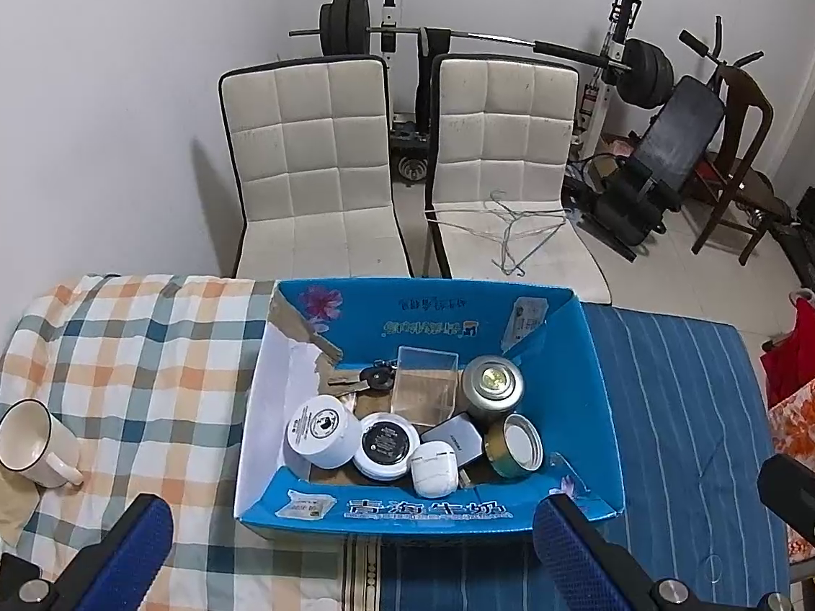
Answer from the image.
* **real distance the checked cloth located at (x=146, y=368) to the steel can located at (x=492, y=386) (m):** 0.415
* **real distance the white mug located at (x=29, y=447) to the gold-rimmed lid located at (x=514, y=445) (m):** 0.550
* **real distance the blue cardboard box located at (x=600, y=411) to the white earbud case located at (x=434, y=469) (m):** 0.167
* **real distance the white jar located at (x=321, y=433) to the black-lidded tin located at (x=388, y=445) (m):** 0.071
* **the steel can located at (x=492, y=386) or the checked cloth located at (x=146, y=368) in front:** steel can
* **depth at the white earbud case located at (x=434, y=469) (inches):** 15.7
